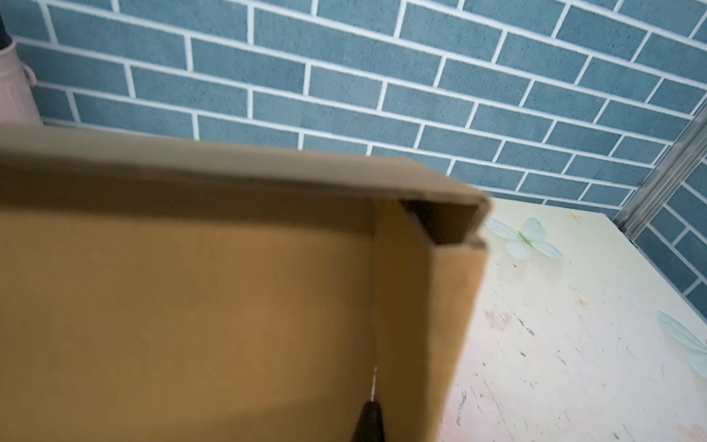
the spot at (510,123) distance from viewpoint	46.5 centimeters
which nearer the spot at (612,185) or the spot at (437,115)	the spot at (437,115)
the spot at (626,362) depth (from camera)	33.6 centimeters
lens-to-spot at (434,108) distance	44.5 centimeters
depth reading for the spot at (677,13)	38.7 centimeters
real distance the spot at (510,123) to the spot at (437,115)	10.8 centimeters
